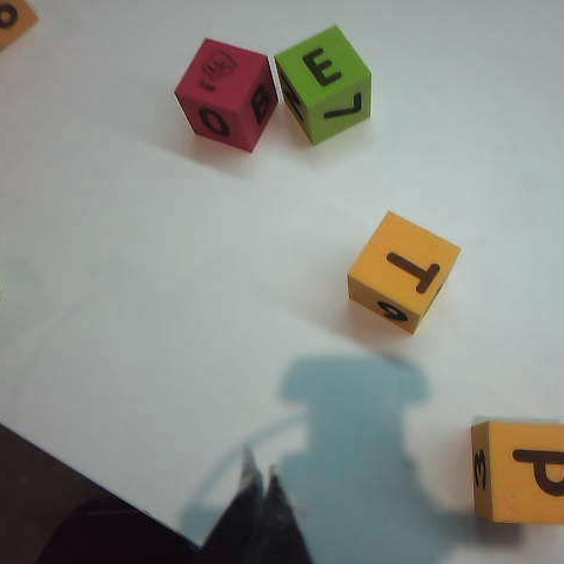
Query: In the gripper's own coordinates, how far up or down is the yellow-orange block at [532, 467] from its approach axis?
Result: 14.6 centimeters down
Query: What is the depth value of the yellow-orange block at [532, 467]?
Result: About 27.8 centimeters
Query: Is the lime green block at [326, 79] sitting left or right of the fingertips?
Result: Right
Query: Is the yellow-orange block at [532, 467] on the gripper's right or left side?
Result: Right
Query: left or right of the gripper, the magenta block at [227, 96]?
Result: Left
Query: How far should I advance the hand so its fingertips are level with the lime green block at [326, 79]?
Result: About 32.6 centimeters
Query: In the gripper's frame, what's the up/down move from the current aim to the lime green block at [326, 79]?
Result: 0.7 centimeters up
